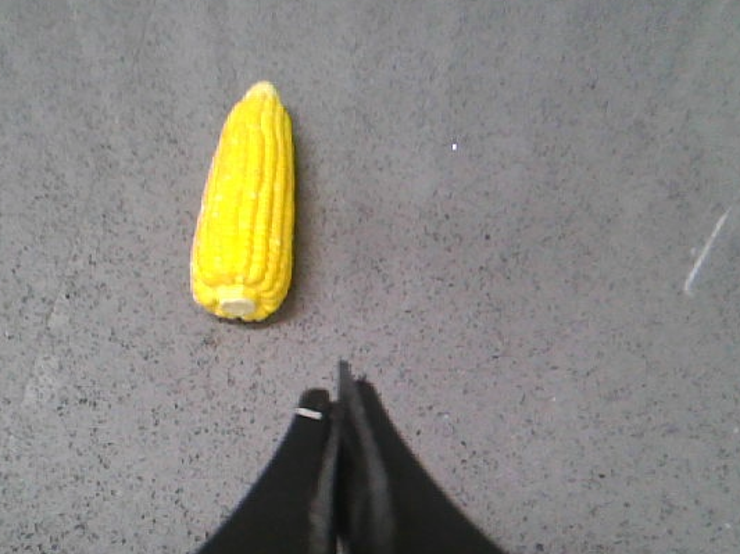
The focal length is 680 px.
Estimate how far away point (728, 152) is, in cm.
44.6
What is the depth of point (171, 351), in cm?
34.4
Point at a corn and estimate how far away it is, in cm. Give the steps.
Position in the image: (242, 247)
Endpoints: (203, 196), (293, 204)
Size in the image = sqrt((293 - 203)**2 + (204 - 196)**2) = 90 px
True size ~ 4.8 cm
Depth = focal length * true size / size in the image = 680 * 4.8 / 90 = 36.3 cm
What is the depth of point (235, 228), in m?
0.342
